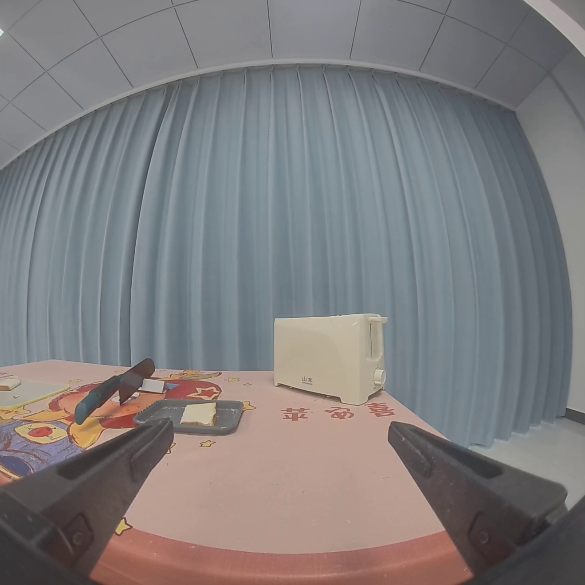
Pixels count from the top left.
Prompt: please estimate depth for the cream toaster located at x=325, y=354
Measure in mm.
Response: 426 mm

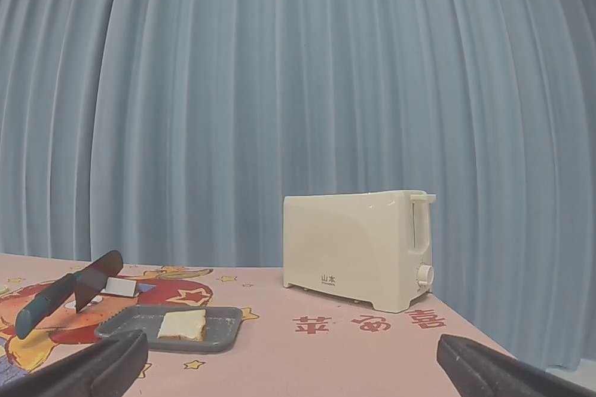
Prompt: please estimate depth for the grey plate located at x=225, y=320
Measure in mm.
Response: 365 mm

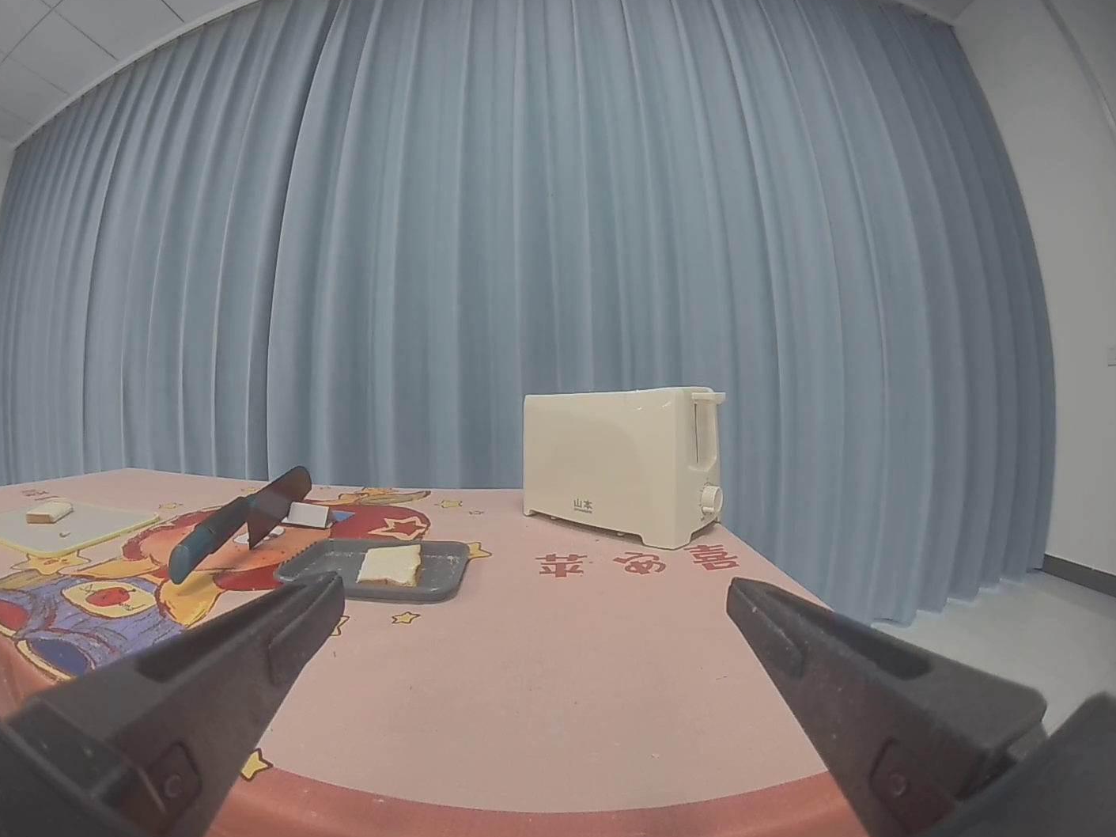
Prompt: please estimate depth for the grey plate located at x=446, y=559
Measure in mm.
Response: 364 mm

